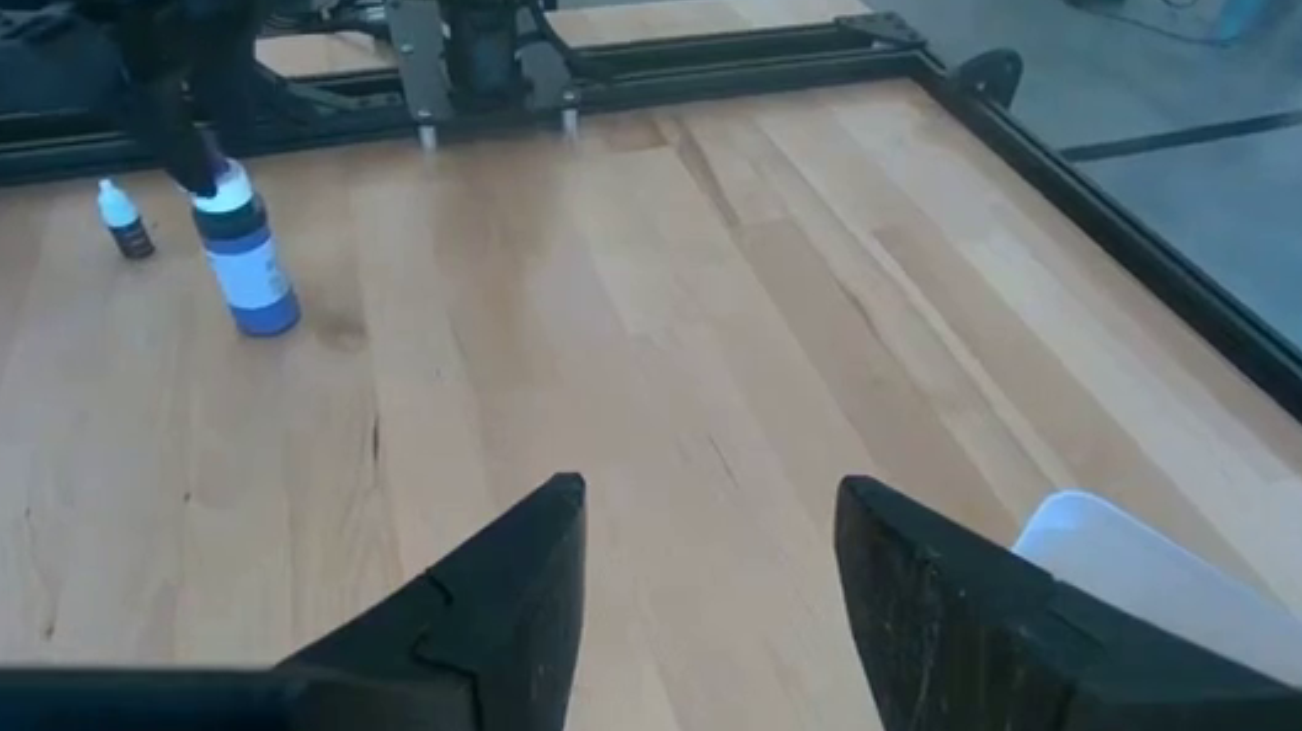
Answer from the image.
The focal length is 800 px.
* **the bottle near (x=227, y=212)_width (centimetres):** 3.3
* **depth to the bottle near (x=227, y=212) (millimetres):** 391
